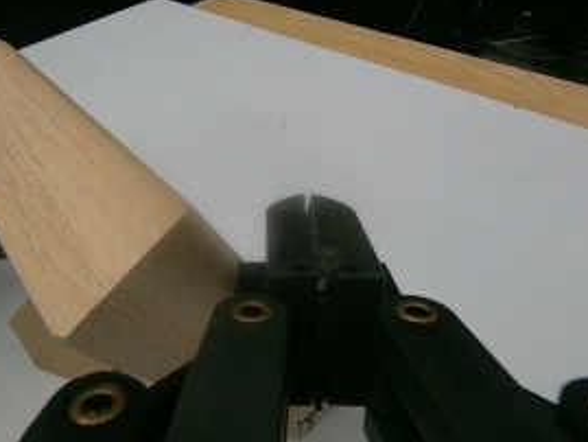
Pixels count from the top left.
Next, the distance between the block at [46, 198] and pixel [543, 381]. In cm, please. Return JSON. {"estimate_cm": 18.0}
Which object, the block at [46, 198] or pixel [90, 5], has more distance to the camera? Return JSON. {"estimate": "pixel [90, 5]"}
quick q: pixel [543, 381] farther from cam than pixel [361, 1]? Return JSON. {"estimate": false}
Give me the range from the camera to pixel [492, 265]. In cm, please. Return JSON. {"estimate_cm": 22.4}
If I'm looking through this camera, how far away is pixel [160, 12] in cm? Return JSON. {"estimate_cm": 49.1}
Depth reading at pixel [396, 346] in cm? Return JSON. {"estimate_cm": 6.7}
